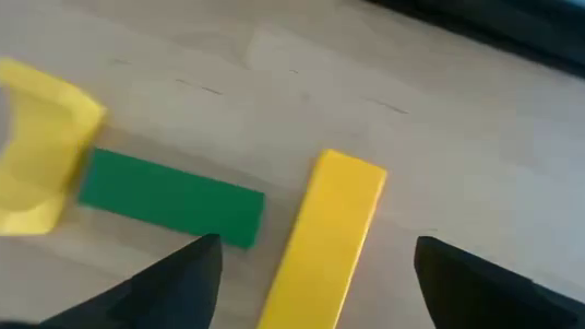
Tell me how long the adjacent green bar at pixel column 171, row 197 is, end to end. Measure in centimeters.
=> about 7.5 cm
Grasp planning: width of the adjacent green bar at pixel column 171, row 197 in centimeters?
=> about 2.4 cm
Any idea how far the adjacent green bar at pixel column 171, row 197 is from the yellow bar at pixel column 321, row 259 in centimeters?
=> about 6.6 cm
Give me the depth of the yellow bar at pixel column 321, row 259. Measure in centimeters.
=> about 14.1 cm
